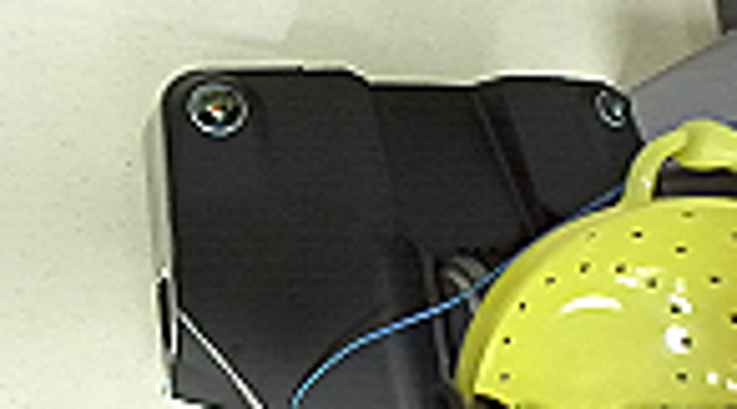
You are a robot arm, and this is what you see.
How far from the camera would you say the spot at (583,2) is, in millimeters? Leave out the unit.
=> 1064
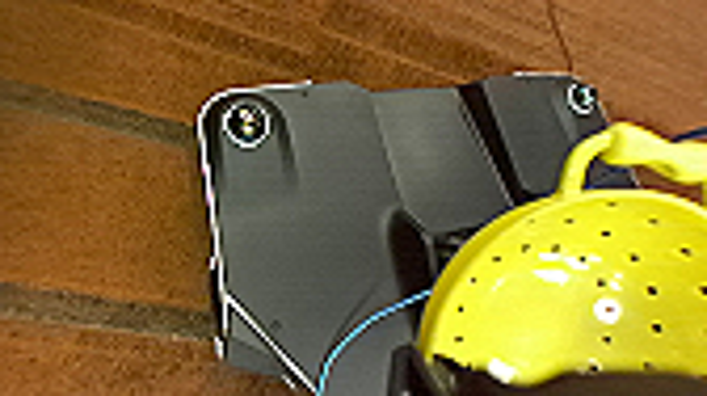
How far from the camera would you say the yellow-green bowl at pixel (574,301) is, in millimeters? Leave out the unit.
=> 144
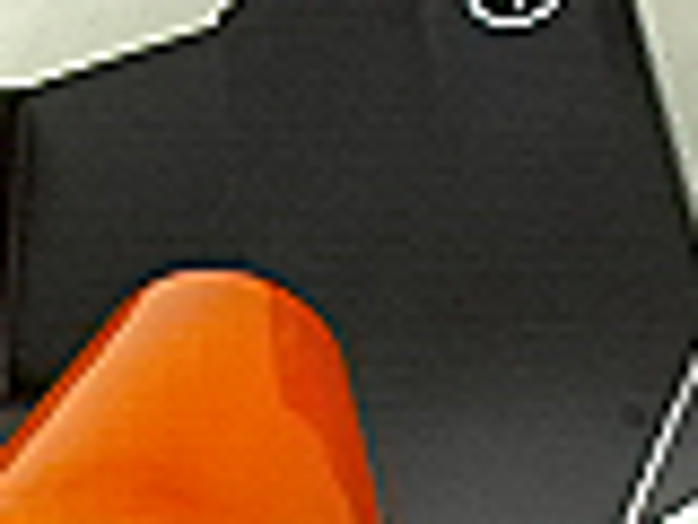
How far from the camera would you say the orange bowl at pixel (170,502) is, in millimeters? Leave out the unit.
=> 92
